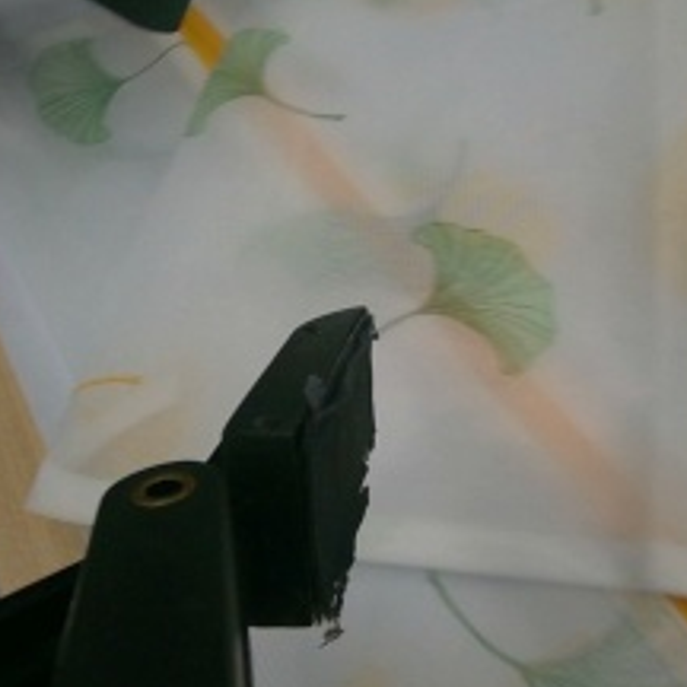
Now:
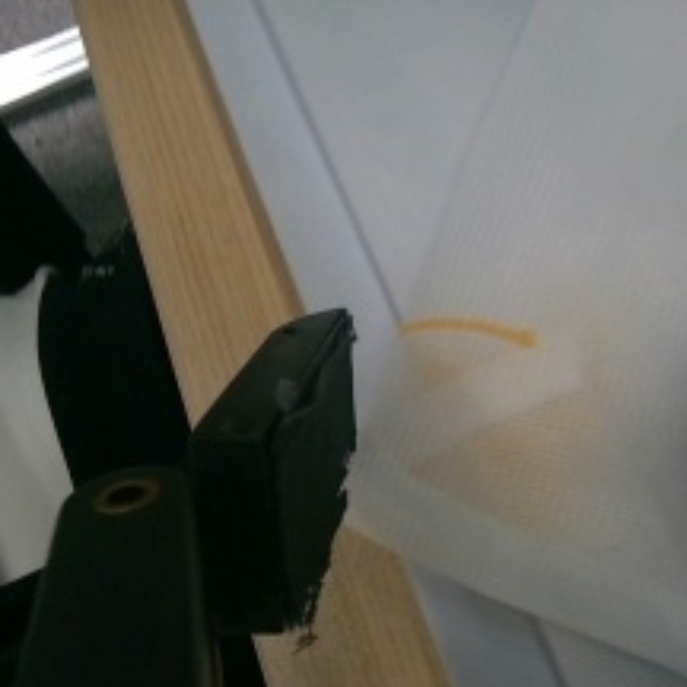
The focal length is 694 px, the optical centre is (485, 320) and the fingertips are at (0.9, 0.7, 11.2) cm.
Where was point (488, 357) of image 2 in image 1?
[116, 398]
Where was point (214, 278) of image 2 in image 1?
out of view
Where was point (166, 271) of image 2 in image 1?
out of view
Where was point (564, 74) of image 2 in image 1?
[175, 226]
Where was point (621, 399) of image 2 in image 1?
[200, 402]
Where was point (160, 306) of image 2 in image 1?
out of view
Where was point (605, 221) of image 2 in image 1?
[197, 303]
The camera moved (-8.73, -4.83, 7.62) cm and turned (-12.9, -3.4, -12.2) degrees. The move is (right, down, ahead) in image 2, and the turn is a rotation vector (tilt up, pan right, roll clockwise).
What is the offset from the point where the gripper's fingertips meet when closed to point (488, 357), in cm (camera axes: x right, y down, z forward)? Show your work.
In image 1: (116, 398)
Lens distortion: small
With the camera's turn undone = (116, 398) rotated by (12.9, 3.4, 12.2) degrees = (171, 168)
Parallax in x = 171 - 488 = -317 px
Pixels from centre = 171 - 485 = -314 px
Depth = (focal length × move right - pixels from centre × move ahead) / parallax = (694 × (-8.73) - (-314) × 7.62) / (-317) = (-6058.62 - (-2392.68)) / (-317) = -3665.94 / (-317) = 11.6 cm
Right of the camera = (x - centre x) × depth / focal length = (488 - 485) × 11.6 / 694 = 0.1 cm
Down from the camera = (y - centre y) × depth / focal length = (357 - 320) × 11.6 / 694 = 0.6 cm
Offset = (right, down, depth) - fingertips = (0.1, 0.6, 11.6) - (0.9, 0.7, 11.2) = (-0.8, -0.1, 0.4) cm
Between the fingers? yes
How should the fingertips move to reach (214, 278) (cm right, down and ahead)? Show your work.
In image 1: out of view, so can't triangulate
Depth ≈ 15.3 cm
Right of the camera = (x - centre x) × depth / focal length = (214 - 485) × 15.3 / 694 = -6.0 cm
Down from the camera = (y - centre y) × depth / focal length = (278 - 320) × 15.3 / 694 = -0.9 cm
Offset = (right, down, depth) - fingertips = (-6.0, -0.9, 15.3) - (0.9, 0.7, 11.2) = (-6.9, -1.6, 4.1) cm
Between the fingers? no
